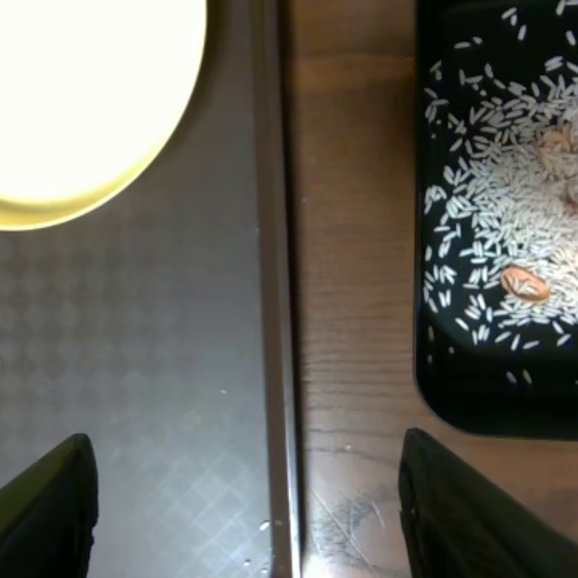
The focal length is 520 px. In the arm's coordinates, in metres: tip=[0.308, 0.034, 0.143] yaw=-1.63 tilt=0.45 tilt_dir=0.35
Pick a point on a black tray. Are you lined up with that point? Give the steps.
Black tray: at (453, 400)
Spot straight below the gripper: (299, 355)
Gap right in the picture ≈ 0.067 m
Gap up in the picture ≈ -0.017 m
Picture right, in the arm's axes = (cos(yaw), sin(yaw)) = (cos(-1.63), sin(-1.63)) = (-0.059, -0.998)
Picture up, in the arm's axes = (-sin(yaw), cos(yaw)) = (0.998, -0.059)
Move = gap right × picture right + gap up × picture up = 0.067 × (-0.059, -0.998) + (-0.017) × (0.998, -0.059) = (-0.021, -0.066) m
Target = tip + move = (0.308, 0.034) + (-0.021, -0.066) = (0.287, -0.032) m
Length of the move = √((-0.021)² + (-0.066)²) = 0.069 m
Lined up (within 0.02 m)? 0.069 ≥ 0.02, so no
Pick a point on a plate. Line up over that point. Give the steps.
Plate: at (26, 97)
Spot straight below the gripper: (299, 355)
Gap right in the picture ≈ -0.136 m
Gap up in the picture ≈ 0.125 m
Picture right, in the arm's axes = (cos(yaw), sin(yaw)) = (cos(-1.63), sin(-1.63)) = (-0.059, -0.998)
Picture up, in the arm's axes = (-sin(yaw), cos(yaw)) = (0.998, -0.059)
Move = gap right × picture right + gap up × picture up = -0.136 × (-0.059, -0.998) + 0.125 × (0.998, -0.059) = (0.133, 0.128) m
Target = tip + move = (0.308, 0.034) + (0.133, 0.128) = (0.441, 0.162) m
Length of the move = √(0.133² + 0.128²) = 0.185 m
Lined up to begin with (within 0.02 m)? 0.185 ≥ 0.02, so no
